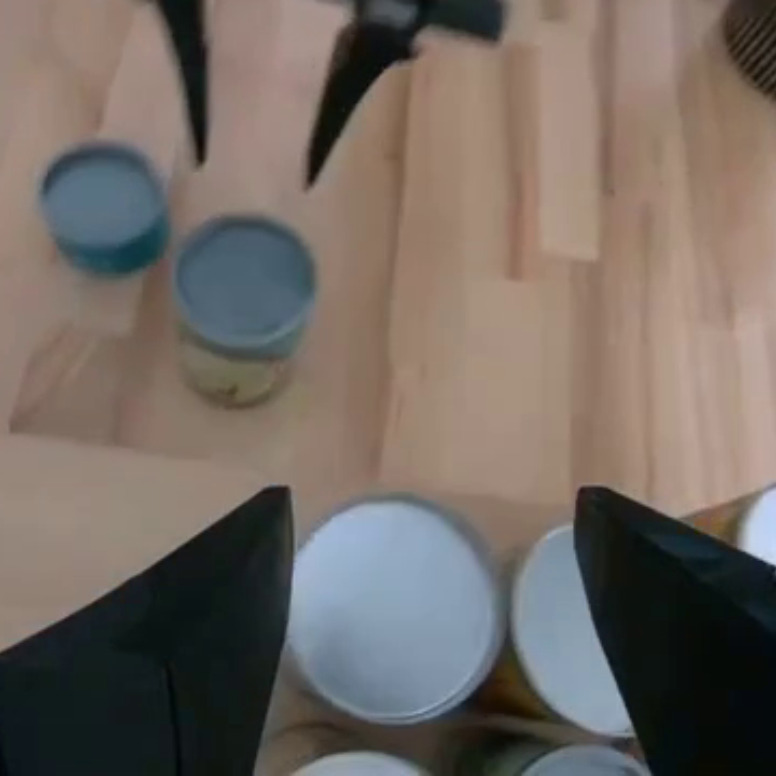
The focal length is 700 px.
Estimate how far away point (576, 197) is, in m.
0.471
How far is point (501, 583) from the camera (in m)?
0.227
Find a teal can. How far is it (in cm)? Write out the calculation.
Position in the image: (104, 192)
Edges: (85, 143), (128, 272)
Size in pixels = √((128 − 85)² + (272 − 143)²) = 136 px
Actual size ≈ 7.1 cm
Distance from the camera = focal length × actual size ÷ size in pixels = 700 × 7.1 ÷ 136 = 36.5 cm
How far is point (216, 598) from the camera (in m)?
0.069
